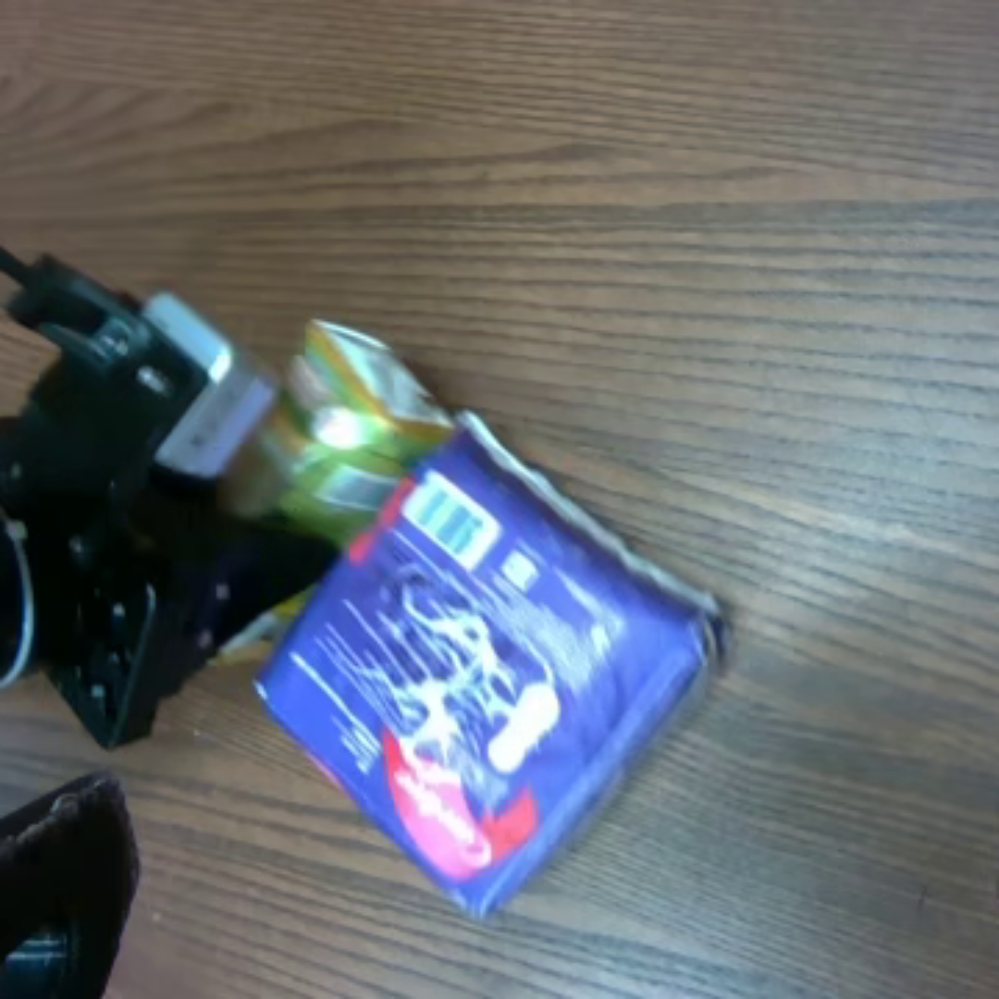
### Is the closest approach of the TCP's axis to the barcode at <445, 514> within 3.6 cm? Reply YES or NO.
NO

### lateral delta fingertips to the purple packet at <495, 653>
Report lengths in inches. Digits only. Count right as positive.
-0.9

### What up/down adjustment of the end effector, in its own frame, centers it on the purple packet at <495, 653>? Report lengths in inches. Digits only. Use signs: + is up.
-3.8

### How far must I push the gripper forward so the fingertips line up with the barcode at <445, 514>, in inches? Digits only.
8.1

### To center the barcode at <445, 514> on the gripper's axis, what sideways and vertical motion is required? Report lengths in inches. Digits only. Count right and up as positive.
-1.6, -2.5

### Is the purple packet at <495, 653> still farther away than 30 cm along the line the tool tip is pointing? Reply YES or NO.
NO

